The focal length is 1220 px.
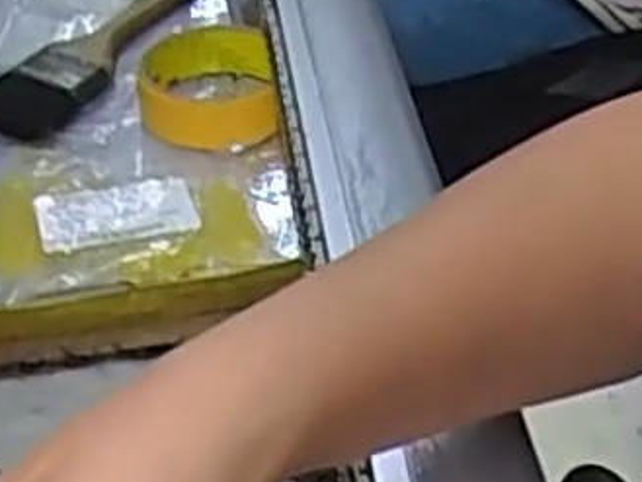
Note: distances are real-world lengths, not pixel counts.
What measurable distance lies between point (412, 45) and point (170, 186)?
0.398 meters

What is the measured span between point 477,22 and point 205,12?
26.6 cm

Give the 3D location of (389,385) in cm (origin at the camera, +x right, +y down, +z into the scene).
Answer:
(1.6, 3.3, 28.3)

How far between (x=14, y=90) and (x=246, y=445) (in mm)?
459

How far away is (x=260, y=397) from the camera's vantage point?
10.01 inches

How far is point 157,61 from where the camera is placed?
2.244 feet

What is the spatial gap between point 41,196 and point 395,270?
35.8 centimetres

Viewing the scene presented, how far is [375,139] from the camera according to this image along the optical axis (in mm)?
480

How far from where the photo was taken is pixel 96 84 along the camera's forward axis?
0.674m

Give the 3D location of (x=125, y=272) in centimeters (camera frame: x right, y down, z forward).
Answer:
(-9.0, 1.4, 56.3)

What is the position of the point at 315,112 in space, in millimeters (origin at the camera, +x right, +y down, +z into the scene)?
(-2, -54, 509)

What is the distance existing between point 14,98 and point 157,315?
18.1 cm

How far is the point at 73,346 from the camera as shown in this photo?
55.4 centimetres

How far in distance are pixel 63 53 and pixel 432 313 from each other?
0.456 metres

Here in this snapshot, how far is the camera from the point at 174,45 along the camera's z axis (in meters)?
0.689

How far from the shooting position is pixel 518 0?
0.943m

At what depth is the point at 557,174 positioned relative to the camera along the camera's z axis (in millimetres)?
326

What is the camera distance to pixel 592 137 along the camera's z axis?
34.2 centimetres
